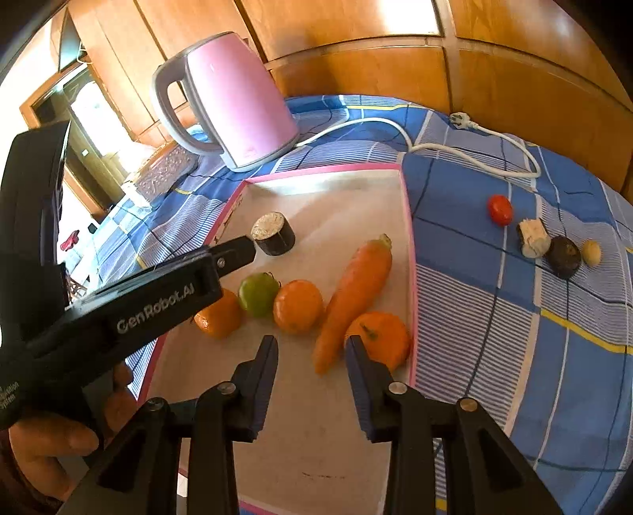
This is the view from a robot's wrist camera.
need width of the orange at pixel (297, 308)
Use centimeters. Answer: 3.2 centimeters.
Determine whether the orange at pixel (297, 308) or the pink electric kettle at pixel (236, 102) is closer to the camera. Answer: The orange.
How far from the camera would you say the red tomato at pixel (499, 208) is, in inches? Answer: 6.6 inches.
